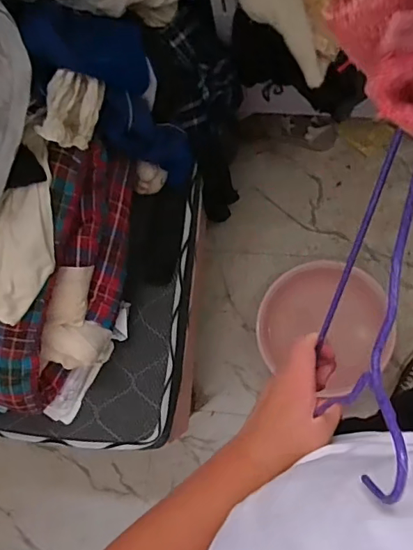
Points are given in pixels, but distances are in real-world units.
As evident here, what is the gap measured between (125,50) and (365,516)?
31.17 inches

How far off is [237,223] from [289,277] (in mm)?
256

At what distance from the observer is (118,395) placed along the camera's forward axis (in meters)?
1.049

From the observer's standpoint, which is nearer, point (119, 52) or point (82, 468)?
point (119, 52)

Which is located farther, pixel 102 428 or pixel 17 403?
pixel 102 428

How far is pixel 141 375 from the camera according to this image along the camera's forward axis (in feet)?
3.431

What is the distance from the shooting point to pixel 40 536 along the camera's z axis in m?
1.426

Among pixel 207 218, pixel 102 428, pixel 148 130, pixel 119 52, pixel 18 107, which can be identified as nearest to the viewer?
pixel 18 107

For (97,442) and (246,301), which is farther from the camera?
(246,301)

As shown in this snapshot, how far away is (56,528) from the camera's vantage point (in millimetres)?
1403

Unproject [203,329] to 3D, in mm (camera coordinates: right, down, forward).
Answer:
(-10, 161, 1403)

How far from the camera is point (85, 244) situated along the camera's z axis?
918 mm

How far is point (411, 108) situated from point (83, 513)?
1.462 meters

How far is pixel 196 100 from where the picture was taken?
1.025 meters

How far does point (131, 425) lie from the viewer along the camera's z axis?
1035mm

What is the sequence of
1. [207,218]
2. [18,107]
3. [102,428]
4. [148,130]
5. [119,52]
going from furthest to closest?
1. [207,218]
2. [102,428]
3. [148,130]
4. [119,52]
5. [18,107]

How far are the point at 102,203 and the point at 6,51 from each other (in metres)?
0.293

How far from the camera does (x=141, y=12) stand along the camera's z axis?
3.082 ft

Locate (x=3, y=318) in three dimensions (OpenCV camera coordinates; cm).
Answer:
(-34.8, 7.6, 83.6)

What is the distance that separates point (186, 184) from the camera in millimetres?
1078

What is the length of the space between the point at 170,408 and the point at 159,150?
0.551 m

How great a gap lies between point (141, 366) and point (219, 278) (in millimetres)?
444

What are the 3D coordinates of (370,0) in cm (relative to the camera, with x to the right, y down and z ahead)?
(8.5, -14.1, 25.7)
